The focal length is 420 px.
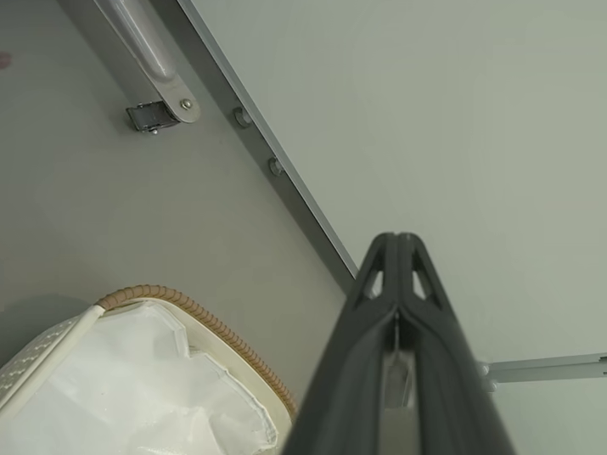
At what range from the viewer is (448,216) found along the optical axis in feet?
2.12

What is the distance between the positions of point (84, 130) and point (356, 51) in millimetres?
350

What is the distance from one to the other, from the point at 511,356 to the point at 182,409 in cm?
62.3

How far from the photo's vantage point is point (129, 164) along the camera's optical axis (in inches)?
22.53

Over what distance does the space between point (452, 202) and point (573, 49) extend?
270 millimetres

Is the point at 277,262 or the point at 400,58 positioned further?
the point at 277,262

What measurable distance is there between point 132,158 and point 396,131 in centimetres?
35.5

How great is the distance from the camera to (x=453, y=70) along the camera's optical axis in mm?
511

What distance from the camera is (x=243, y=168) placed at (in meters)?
0.73

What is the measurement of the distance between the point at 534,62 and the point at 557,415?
771 mm

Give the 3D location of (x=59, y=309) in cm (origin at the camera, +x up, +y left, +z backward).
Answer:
(-8.4, 24.6, -47.1)

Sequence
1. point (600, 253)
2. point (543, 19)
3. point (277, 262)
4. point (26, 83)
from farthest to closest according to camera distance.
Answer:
1. point (277, 262)
2. point (600, 253)
3. point (26, 83)
4. point (543, 19)

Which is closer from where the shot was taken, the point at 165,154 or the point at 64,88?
the point at 64,88

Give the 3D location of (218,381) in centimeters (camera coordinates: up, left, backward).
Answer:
(-16.5, 8.8, -46.8)

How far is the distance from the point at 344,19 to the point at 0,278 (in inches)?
18.58

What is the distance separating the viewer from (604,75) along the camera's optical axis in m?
0.44

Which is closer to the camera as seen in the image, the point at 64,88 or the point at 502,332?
the point at 64,88

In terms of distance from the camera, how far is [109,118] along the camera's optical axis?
56.7cm

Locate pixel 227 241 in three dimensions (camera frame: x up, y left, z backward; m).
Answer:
(-0.021, 0.112, -0.667)

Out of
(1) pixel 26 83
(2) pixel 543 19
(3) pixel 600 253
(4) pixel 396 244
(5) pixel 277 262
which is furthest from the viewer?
(5) pixel 277 262

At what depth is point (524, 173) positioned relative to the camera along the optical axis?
1.807ft

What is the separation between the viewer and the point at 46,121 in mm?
507

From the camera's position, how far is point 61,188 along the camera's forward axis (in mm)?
503
